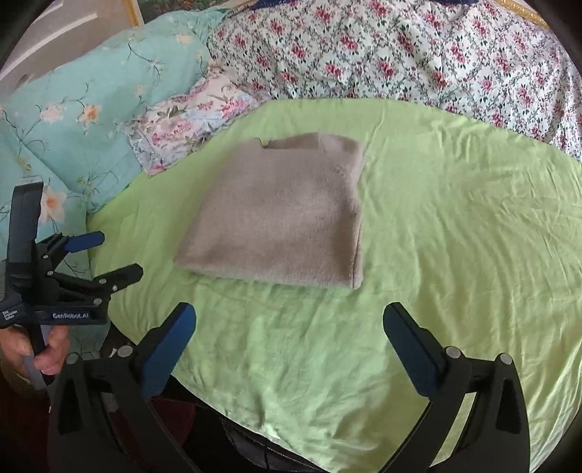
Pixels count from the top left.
Q: How far would I have to move to get from point (145, 135) to point (333, 321) in a straight line (cm)?
A: Somewhere around 70.7 centimeters.
Q: Give me the depth of point (160, 310). In cm, please.
A: I'd say 26.9 centimeters.
Q: please estimate depth for point (145, 135)
In cm, please.
A: I'd estimate 53.3 centimeters.
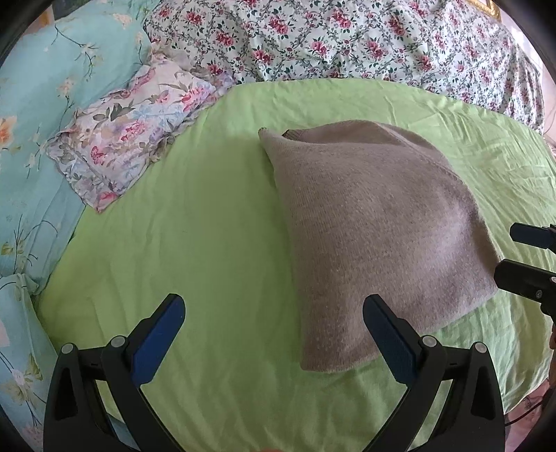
Q: How far would I have to move to get from point (114, 204) to point (144, 305) in a straight line (cm)?
A: Somewhere around 25.0 centimeters.
Q: Give me the depth of point (208, 168). In cm, please.
A: I'd say 33.2 centimeters.
Q: please estimate depth for point (247, 369)
In cm, please.
A: I'd estimate 16.6 centimeters.
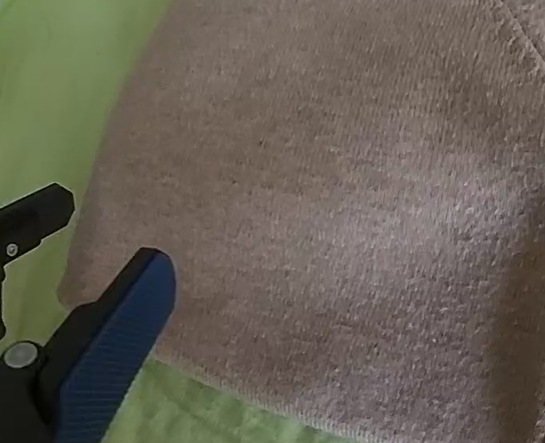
Q: How far would I have to move to get from point (187, 204) to point (110, 434) in a straight line (cm)?
A: Somewhere around 13.8 centimeters.
Q: Give me the depth of point (86, 343). In cm, please.
A: I'd say 8.4 centimeters.
Q: please estimate depth for point (110, 434)
In cm, please.
A: I'd estimate 23.5 centimeters.
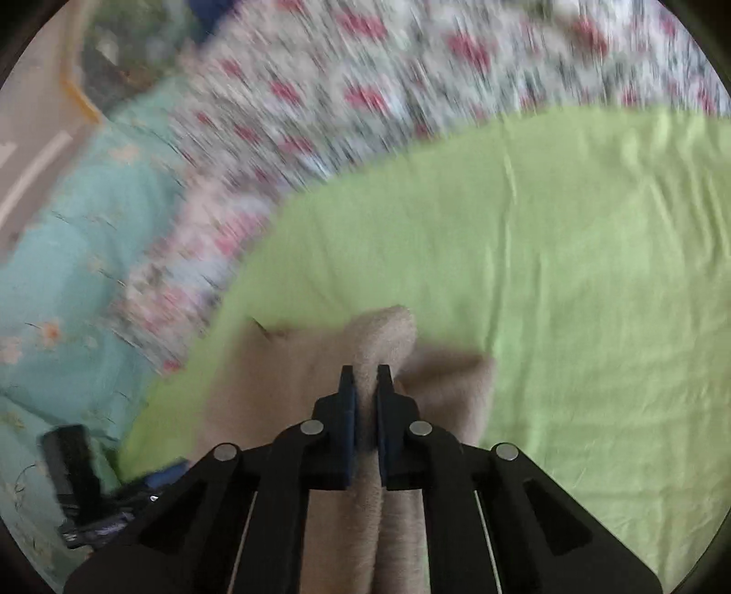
Q: How far would I have to move to get from point (328, 260) to point (479, 166) in a straight line (cm)?
A: Somewhere around 20.6 centimeters.
Q: Give me the depth of point (447, 164). In cm, please.
A: I'd say 28.0 centimeters.
Q: please estimate depth for point (328, 260)
In cm, please.
A: I'd estimate 33.7 centimeters.
